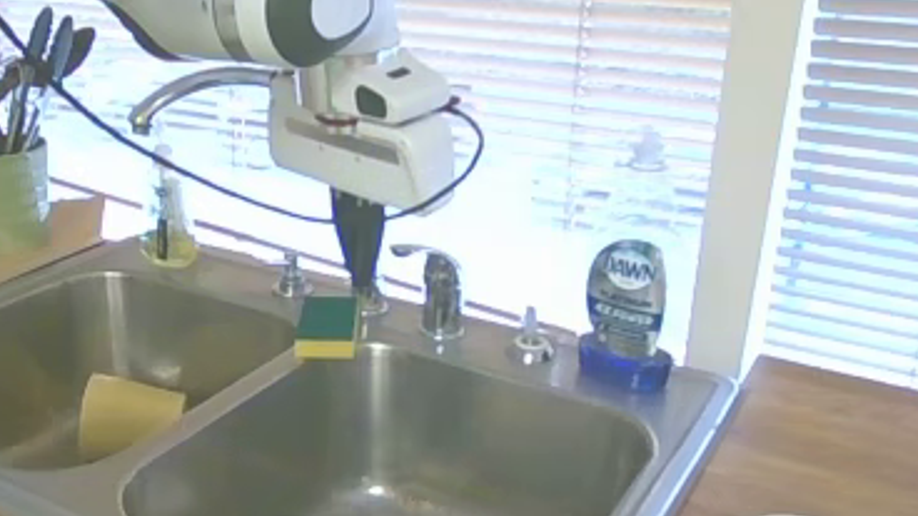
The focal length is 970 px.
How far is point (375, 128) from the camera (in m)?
0.76
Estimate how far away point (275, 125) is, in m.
0.88
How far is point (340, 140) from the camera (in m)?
0.82
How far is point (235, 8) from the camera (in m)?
0.66
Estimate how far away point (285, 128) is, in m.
0.87
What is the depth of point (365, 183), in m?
0.81
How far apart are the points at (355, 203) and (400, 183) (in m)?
0.08
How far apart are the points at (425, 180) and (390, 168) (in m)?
0.04
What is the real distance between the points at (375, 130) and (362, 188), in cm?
6.8
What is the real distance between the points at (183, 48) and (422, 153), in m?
0.20
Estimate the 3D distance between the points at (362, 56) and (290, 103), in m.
0.12
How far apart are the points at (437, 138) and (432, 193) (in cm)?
4.3
